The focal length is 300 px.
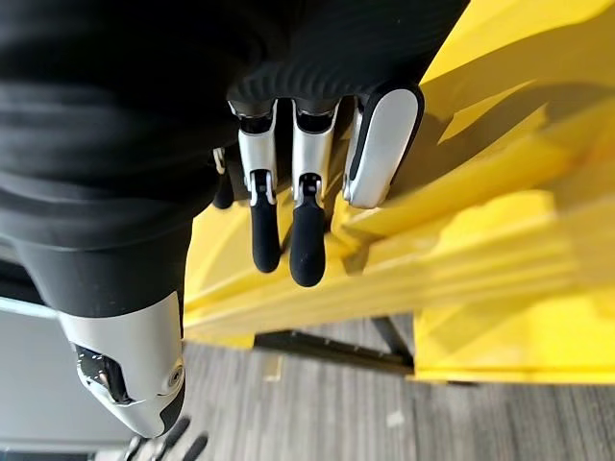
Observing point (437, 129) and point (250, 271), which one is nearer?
point (437, 129)

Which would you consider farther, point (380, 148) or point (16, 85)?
point (380, 148)

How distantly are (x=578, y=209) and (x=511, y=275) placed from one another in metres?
0.034

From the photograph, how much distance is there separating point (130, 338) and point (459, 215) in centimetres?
10.3

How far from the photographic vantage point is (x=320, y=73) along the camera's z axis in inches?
2.88

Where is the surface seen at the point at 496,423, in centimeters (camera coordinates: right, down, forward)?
(34.1, 29.6, 50.5)

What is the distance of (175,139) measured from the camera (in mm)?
50

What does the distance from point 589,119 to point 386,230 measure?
0.203ft

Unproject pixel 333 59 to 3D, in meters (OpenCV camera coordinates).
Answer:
(0.009, -0.042, 0.069)

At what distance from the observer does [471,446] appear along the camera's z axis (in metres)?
0.521

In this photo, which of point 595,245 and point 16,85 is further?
point 595,245

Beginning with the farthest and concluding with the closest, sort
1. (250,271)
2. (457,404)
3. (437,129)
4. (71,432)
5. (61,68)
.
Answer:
(71,432), (457,404), (250,271), (437,129), (61,68)

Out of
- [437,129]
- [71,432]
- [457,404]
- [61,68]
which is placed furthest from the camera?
[71,432]

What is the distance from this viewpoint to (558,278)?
10.5cm

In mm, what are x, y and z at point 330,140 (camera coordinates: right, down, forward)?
(14, -39, 113)

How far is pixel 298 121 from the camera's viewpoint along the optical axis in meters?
0.109

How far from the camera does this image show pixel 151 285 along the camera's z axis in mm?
68

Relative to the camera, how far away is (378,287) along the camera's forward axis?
0.128 meters

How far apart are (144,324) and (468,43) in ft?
0.475

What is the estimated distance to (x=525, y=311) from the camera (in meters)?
0.374

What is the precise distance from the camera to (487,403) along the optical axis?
20.63 inches

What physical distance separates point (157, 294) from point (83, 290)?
14 mm

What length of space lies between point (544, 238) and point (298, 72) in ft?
0.275
